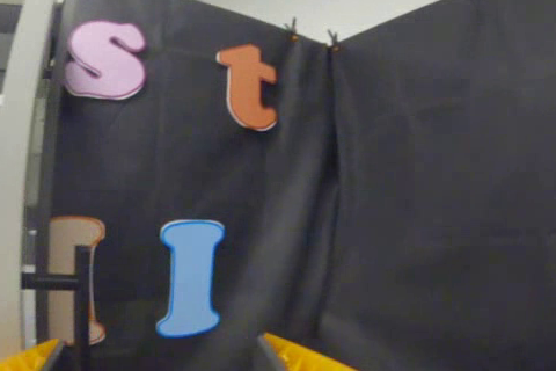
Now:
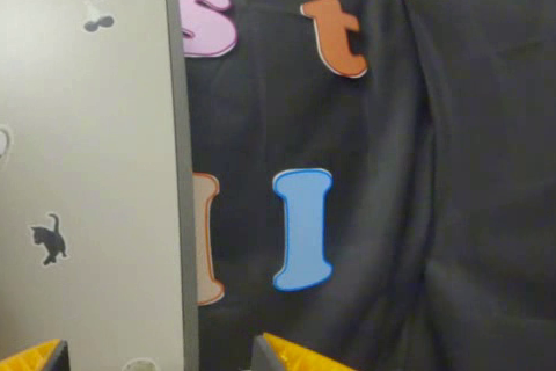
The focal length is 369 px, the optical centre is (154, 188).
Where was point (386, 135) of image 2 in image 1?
[287, 189]
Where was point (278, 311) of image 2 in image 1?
[164, 355]
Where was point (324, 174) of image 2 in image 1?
[216, 226]
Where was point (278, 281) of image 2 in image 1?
[162, 327]
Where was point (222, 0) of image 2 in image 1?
[138, 41]
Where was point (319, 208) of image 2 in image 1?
[208, 259]
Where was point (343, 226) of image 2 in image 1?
[233, 278]
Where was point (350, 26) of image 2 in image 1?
[266, 77]
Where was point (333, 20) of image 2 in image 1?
[249, 69]
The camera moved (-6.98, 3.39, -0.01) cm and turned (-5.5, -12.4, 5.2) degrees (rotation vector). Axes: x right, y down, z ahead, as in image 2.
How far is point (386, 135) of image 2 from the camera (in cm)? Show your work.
Same point in image 1: (287, 189)
Lens distortion: too large to triangulate
Depth ~ 78.7 cm
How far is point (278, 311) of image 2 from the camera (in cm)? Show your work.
Same point in image 1: (164, 355)
Lens distortion: too large to triangulate
Depth ~ 80.4 cm
